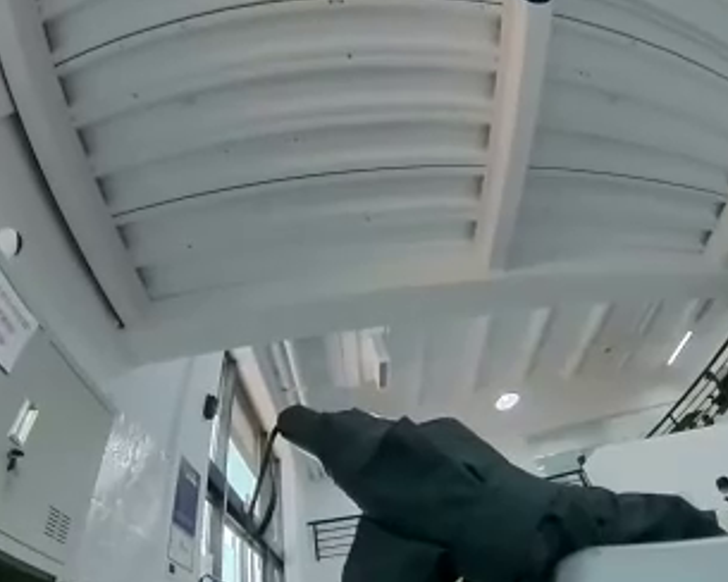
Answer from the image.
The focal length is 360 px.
1. What's the camera's distance to the surface at (151,380)?
~179 cm
2. Is the surface at (89,506) nearer the camera than the surface at (437,354) is? Answer yes or no.
Yes
3. Who's farther from the camera here, the surface at (304,497) or the surface at (180,354)?
The surface at (304,497)
4. If I drew a straight line from the surface at (89,506) to the surface at (674,416), how long would it be?
~806 cm
5. How far is the surface at (643,366) from where the picture was taken?
~545 cm
